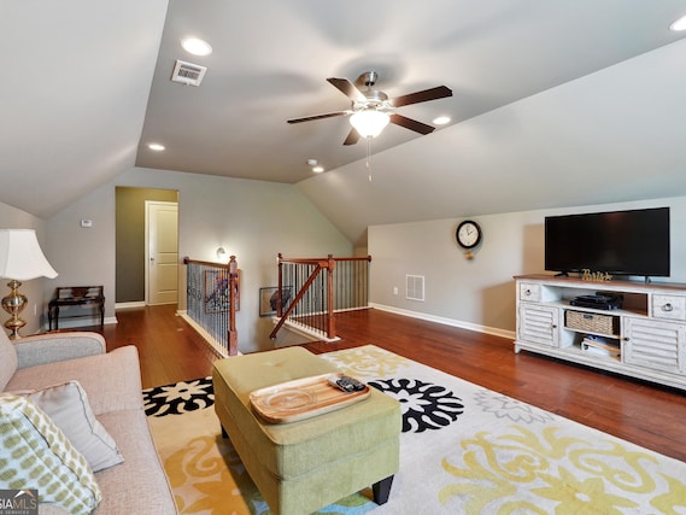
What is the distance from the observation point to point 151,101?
3010 millimetres

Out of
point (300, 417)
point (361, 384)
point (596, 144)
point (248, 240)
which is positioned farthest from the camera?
point (248, 240)

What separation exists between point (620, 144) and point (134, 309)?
25.4 ft

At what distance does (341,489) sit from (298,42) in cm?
249

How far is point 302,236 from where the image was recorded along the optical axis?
7024mm

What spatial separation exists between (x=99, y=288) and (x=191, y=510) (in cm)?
479

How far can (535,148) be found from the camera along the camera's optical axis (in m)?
3.34

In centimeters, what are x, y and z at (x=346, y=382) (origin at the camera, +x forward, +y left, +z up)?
(168, -2, -63)

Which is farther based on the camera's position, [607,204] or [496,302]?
[496,302]

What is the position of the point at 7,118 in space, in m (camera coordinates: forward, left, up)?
(1.75, 1.72, 0.71)

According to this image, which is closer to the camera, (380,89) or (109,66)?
(109,66)

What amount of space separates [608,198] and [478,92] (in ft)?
6.41

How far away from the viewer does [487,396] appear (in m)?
2.68

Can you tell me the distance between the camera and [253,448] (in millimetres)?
1475

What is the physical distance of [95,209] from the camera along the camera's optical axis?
519cm

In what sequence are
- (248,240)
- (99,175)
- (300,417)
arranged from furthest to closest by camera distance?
(248,240)
(99,175)
(300,417)

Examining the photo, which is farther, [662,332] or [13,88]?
[662,332]

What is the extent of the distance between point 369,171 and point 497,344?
297 centimetres

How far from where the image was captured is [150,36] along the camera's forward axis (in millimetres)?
1879

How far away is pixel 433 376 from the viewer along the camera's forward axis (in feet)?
10.1

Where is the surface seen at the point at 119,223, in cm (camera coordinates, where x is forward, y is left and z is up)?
(685, 450, 68)

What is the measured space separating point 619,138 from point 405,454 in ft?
10.1

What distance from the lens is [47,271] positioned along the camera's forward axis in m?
2.38
